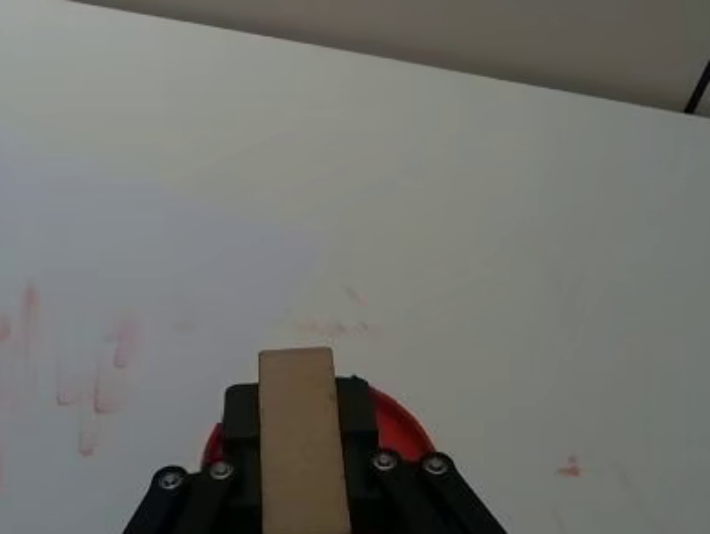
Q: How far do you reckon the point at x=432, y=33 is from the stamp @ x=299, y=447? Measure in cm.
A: 28.1 centimetres
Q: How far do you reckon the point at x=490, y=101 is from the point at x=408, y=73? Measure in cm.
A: 4.3 centimetres
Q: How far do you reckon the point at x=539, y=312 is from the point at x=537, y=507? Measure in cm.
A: 7.6 centimetres
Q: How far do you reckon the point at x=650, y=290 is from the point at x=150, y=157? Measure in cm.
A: 20.5 centimetres
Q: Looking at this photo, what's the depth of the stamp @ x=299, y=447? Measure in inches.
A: 5.8 inches
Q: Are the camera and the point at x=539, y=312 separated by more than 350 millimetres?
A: no
